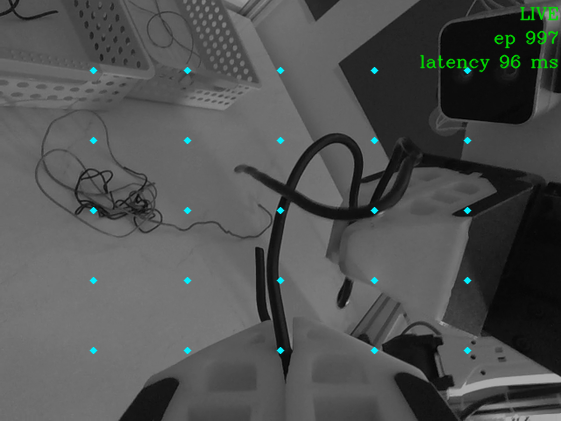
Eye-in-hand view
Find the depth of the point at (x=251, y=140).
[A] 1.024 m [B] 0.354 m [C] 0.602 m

[C]

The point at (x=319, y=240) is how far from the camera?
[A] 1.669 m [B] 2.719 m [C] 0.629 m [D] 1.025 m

[C]

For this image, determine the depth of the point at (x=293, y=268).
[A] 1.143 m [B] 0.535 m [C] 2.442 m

[B]

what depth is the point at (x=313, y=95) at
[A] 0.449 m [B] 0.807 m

[B]

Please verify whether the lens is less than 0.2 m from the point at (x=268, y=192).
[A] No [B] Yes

[A]

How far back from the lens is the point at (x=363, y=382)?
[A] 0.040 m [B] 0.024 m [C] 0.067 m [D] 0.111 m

[C]

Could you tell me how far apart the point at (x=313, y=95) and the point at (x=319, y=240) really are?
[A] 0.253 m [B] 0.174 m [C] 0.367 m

[C]

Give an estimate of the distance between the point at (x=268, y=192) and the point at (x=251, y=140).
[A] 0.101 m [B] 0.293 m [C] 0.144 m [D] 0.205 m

[A]

